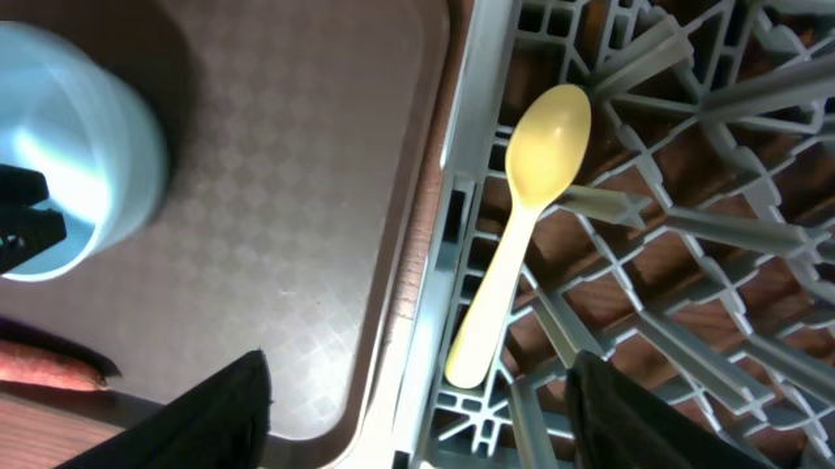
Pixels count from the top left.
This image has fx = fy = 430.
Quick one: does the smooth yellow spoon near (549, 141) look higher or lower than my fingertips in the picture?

Higher

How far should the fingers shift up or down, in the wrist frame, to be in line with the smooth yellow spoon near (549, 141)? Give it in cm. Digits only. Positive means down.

-3.2

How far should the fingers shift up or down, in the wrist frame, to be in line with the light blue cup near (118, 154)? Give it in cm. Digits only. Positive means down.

-2.1

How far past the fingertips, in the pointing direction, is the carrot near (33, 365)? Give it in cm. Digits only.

12.4

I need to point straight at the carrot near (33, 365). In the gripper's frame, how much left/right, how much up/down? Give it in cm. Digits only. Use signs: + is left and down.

23.0, 10.7

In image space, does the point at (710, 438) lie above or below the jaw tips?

Below

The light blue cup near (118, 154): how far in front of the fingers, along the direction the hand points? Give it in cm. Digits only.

12.8

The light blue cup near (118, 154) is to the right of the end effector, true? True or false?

False

